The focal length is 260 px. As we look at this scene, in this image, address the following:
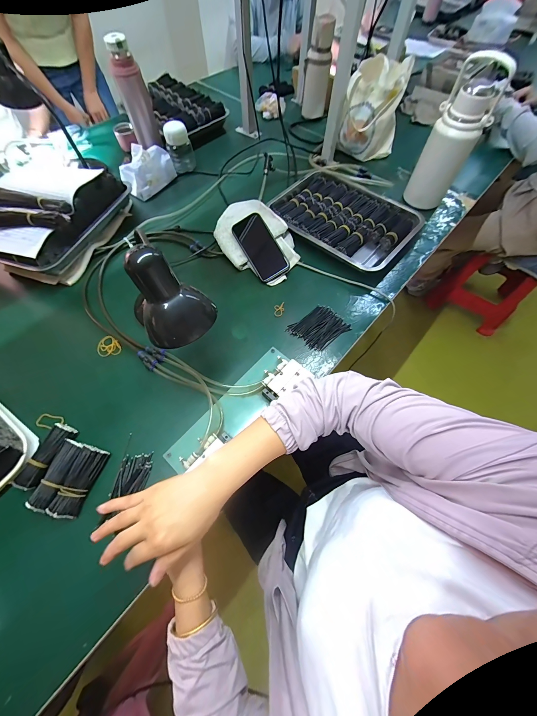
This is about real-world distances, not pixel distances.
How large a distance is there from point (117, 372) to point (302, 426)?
0.41m

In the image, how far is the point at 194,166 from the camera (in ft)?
2.71

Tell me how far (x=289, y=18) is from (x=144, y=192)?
119.3 cm

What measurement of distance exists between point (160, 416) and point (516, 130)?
1.27m

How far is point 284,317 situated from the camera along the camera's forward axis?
0.57 m

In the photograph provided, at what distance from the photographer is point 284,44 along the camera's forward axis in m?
1.17

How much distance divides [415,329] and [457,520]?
4.813 feet

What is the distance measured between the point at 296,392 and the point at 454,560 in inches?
8.65

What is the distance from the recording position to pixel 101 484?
428 mm

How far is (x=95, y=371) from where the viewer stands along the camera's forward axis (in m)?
0.53

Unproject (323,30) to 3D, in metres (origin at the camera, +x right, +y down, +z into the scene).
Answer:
(0.162, -0.957, 0.752)

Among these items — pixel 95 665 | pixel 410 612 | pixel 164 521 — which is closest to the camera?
pixel 410 612

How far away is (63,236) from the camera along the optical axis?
56.7cm

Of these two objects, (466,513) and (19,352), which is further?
(19,352)

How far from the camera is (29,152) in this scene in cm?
83.5

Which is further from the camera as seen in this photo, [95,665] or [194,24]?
[194,24]

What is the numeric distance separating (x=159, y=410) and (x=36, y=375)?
0.898ft

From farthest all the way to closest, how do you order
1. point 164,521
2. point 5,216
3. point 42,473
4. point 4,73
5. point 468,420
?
point 4,73 → point 5,216 → point 42,473 → point 164,521 → point 468,420

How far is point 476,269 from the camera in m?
1.32

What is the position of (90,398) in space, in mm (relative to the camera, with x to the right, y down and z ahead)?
(-346, 79, 500)

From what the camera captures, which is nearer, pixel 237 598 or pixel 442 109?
pixel 442 109

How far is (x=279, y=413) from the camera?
1.119 feet

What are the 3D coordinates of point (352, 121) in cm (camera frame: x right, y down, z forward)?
(23.5, -66.0, 71.9)
